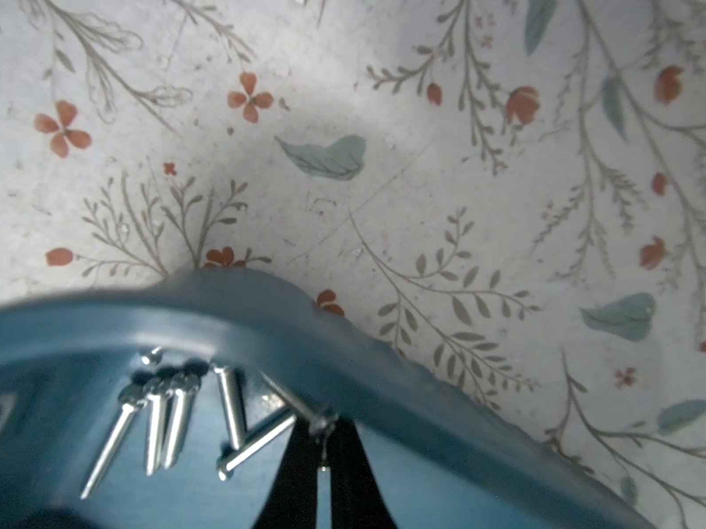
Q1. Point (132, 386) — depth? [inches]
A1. 3.6 inches.

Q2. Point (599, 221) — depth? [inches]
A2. 4.6 inches.

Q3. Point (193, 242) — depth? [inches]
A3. 3.6 inches.

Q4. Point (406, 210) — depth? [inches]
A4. 4.1 inches.

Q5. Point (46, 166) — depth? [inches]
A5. 3.2 inches.

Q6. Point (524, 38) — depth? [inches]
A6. 3.9 inches.

